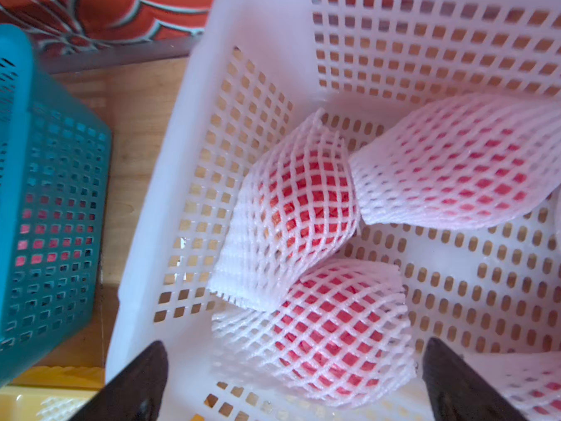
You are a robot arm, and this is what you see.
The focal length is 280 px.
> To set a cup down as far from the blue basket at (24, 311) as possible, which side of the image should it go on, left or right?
right
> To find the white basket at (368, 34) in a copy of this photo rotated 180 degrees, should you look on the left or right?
left
